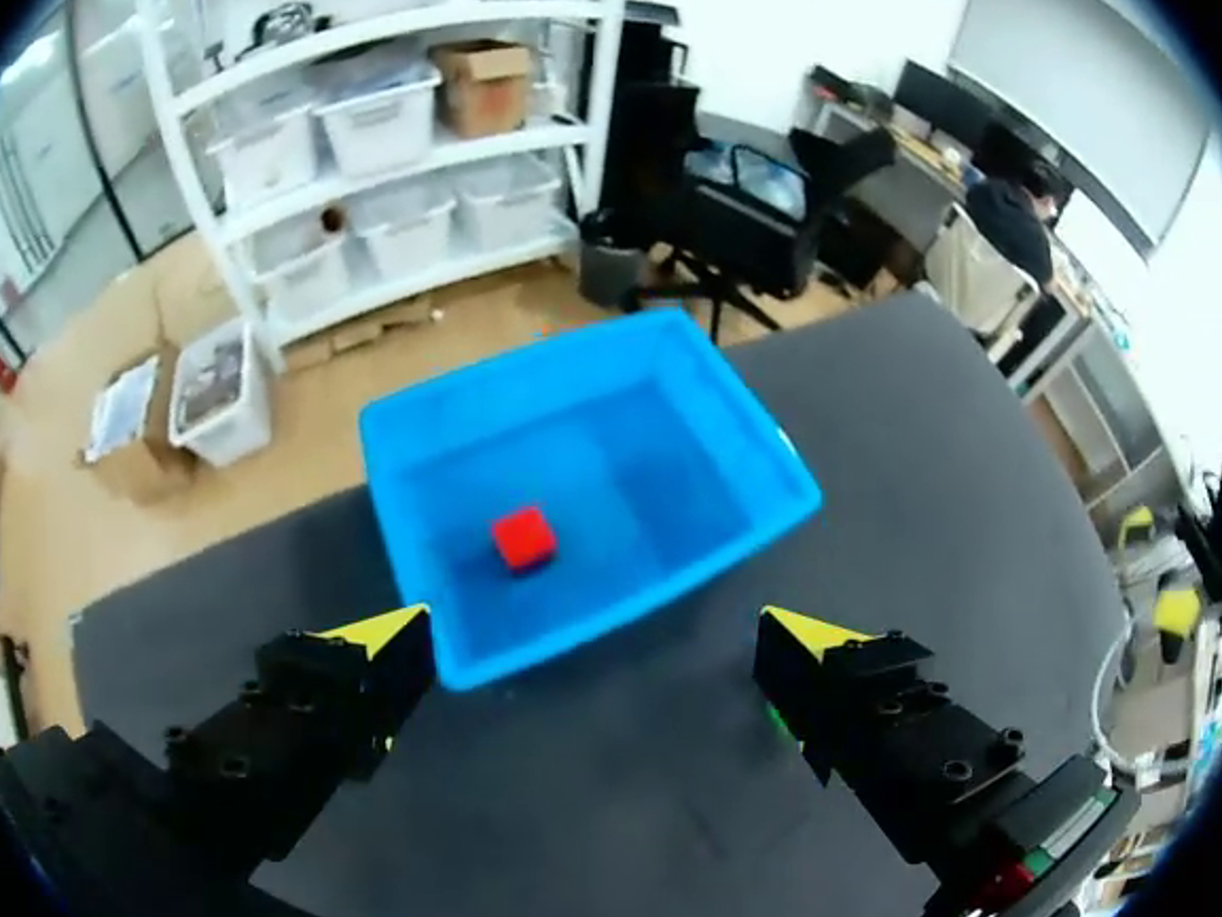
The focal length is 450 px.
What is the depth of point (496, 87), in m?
0.835
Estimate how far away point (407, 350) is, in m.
1.268
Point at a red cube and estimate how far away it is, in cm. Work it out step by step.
Position in the image: (526, 543)
Edges: (512, 515), (537, 564)
Size in pixels = √((537 − 512)² + (564 − 515)²) = 55 px
True size ≈ 3.2 cm
Depth = focal length × true size ÷ size in pixels = 450 × 3.2 ÷ 55 = 26.2 cm
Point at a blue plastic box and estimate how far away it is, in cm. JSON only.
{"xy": [621, 426], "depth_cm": 33.0}
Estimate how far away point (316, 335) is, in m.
1.218
